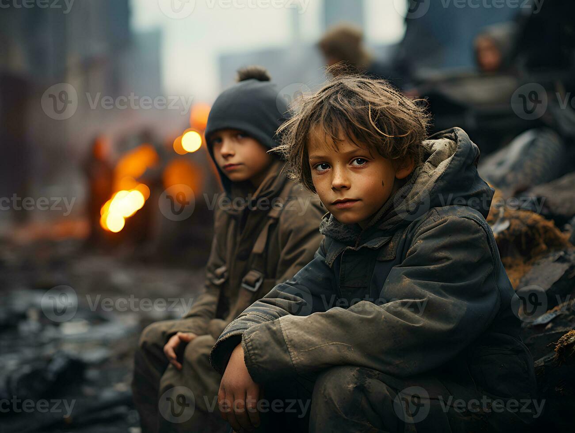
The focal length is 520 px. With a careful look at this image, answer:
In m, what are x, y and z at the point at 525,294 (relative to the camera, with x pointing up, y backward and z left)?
(-0.41, -2.76, -1.25)

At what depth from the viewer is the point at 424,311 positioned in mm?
1553

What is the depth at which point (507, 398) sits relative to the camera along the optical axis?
1.61 m

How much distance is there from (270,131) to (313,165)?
1.04m

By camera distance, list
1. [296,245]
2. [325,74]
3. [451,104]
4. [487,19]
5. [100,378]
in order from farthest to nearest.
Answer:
[487,19], [451,104], [100,378], [296,245], [325,74]

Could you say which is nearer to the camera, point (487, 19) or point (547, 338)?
point (547, 338)

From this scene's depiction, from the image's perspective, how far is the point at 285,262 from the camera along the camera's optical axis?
2.53 m

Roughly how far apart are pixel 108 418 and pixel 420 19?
9.20 metres

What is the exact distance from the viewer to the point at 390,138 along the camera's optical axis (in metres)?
1.73

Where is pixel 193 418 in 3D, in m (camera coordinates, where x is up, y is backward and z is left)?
(-0.91, -2.37, 0.42)

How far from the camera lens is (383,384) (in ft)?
5.07

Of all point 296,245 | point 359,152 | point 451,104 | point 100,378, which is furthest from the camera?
point 451,104

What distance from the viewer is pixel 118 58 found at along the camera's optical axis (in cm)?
1602

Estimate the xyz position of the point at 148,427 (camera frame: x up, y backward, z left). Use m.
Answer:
(-1.08, -2.68, 0.71)

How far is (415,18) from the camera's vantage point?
32.3 feet

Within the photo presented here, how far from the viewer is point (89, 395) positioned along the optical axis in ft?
13.1

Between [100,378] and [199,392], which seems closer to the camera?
[199,392]

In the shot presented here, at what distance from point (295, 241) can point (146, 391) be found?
1127 millimetres

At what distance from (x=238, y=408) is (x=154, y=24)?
56.2 feet

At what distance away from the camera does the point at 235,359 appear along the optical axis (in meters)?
1.67

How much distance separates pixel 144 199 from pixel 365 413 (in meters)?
10.5

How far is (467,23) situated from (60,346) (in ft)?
30.6

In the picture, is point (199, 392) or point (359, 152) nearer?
point (359, 152)
